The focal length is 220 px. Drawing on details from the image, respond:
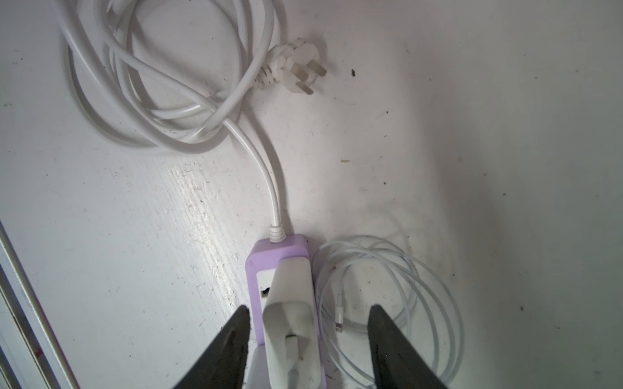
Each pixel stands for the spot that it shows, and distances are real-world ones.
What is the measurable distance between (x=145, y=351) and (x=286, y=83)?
25.0cm

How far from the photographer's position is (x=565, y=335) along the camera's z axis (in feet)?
0.717

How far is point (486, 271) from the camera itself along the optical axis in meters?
0.209

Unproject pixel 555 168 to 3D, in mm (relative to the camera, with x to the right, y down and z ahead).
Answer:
(234, -21, 208)

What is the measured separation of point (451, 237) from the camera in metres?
0.205

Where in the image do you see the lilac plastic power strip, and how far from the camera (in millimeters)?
(286, 247), 170 millimeters

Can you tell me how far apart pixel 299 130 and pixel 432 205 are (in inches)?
5.40

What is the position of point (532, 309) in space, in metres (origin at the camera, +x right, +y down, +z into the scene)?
(0.219, 0.109, 0.215)

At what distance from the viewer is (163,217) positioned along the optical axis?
0.614 ft

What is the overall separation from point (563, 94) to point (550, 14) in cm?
6.8

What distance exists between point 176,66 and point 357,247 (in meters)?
0.212

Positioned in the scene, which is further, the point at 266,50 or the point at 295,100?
the point at 295,100

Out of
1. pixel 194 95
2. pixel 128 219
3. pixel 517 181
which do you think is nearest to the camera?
pixel 194 95

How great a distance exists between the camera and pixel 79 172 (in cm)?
18.1

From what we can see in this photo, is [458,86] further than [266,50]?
Yes

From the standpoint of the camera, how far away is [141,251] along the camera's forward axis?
0.188 meters

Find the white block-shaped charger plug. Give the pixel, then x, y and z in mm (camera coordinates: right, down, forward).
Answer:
(293, 303), at (-9, 53, 109)

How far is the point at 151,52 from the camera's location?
0.179 meters

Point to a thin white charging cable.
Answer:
[338, 326]

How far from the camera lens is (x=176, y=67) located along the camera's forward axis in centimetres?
18.1
